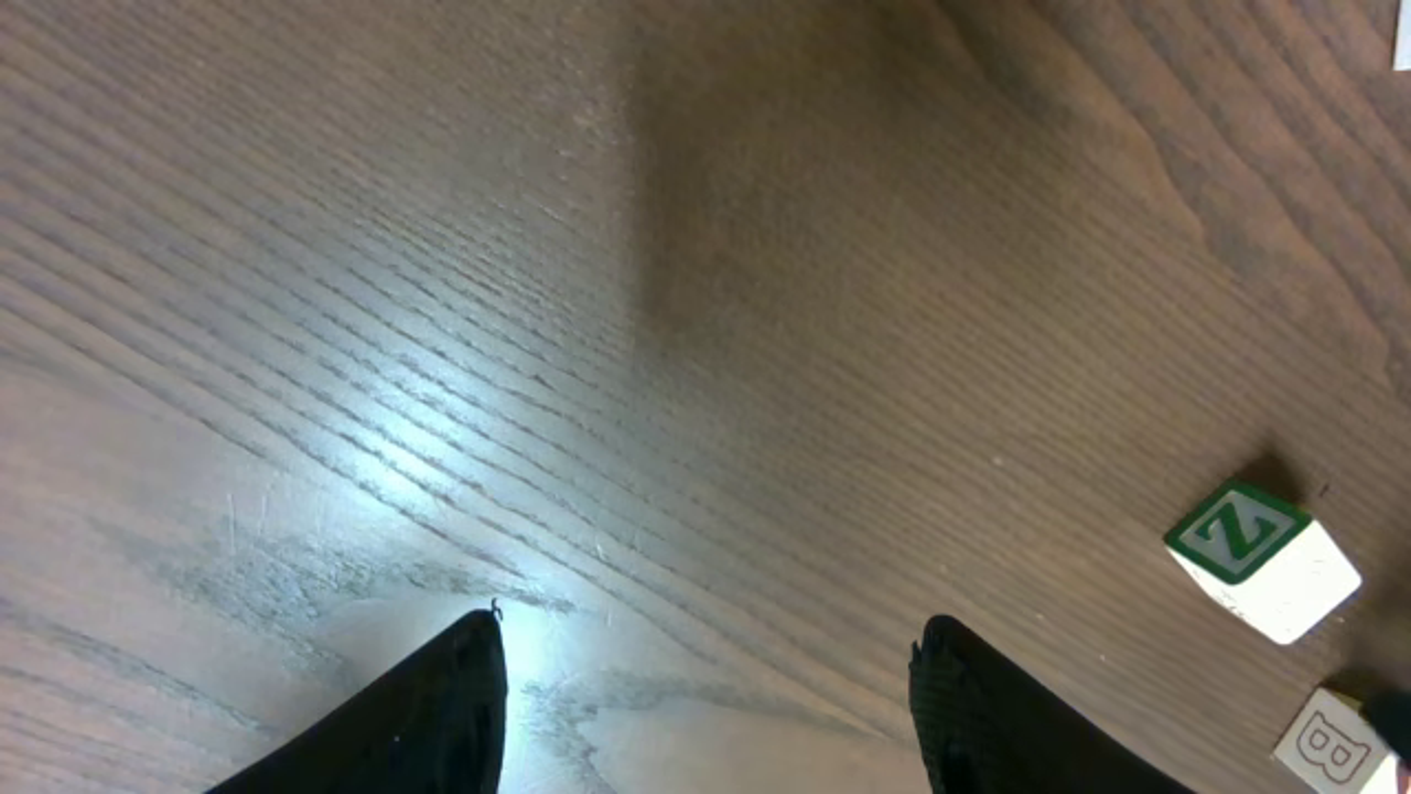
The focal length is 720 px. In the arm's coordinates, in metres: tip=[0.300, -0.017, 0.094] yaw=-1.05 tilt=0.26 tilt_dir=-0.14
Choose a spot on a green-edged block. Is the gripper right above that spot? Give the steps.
Green-edged block: at (1242, 526)
Going straight down, the gripper lands at: (646, 425)
Offset right in the image: about 0.176 m
Offset up in the image: about -0.033 m
Image right, in the arm's axes = (cos(yaw), sin(yaw)) = (cos(-1.05), sin(-1.05)) = (0.498, -0.867)
Image up, in the arm's axes = (-sin(yaw), cos(yaw)) = (0.867, 0.498)
Move = offset right * image right + offset up * image up = 0.176 * (0.498, -0.867) + (-0.033) * (0.867, 0.498) = (0.059, -0.169) m
Goal = tip + move = (0.300, -0.017) + (0.059, -0.169) = (0.359, -0.186) m
Length of the move = sqrt(0.059^2 + (-0.169)^2) = 0.179 m
Lined up (within 0.02 m)? 0.179 >= 0.02, so no
